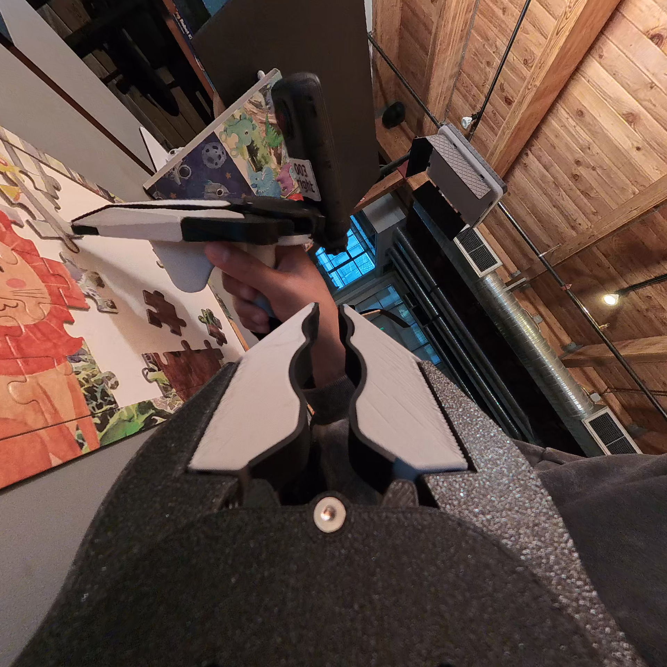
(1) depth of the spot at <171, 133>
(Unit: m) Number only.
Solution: 2.910
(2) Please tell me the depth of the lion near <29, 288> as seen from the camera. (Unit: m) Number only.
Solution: 0.139
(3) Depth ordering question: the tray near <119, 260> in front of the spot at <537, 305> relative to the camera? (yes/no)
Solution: Yes.
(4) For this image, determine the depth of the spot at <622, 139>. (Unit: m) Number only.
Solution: 2.239
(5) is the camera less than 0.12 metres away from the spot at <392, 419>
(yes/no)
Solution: Yes.
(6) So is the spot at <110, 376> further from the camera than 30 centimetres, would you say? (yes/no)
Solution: No.
